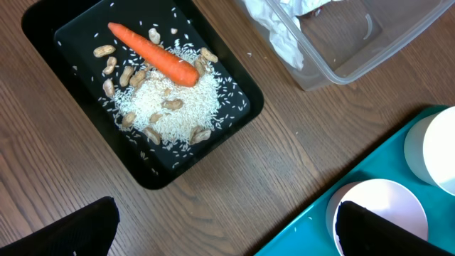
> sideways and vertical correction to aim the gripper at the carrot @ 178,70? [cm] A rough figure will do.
6 cm left, 1 cm up
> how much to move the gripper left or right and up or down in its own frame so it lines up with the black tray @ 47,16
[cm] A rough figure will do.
23 cm left, 7 cm up
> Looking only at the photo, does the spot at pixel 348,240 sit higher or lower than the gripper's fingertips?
lower
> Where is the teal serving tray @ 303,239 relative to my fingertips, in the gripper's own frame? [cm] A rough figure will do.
11 cm right, 21 cm down, 15 cm forward
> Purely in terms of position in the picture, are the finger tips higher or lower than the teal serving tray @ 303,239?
higher
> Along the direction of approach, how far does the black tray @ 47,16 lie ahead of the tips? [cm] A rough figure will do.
26 cm
